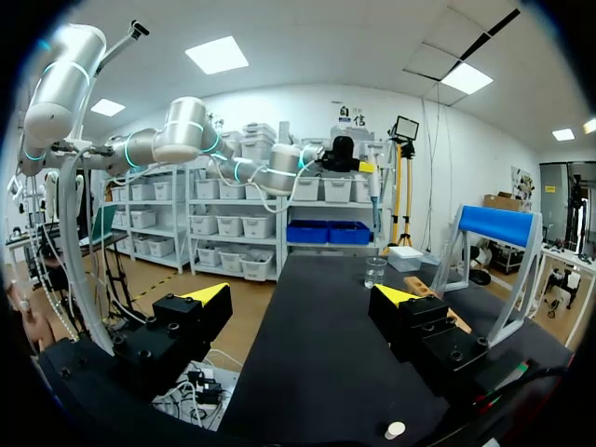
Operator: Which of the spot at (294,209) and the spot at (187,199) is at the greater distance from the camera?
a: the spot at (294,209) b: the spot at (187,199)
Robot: a
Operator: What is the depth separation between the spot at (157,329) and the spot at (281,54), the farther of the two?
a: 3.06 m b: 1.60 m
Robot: b
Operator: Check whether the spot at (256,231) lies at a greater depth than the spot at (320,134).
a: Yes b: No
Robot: b
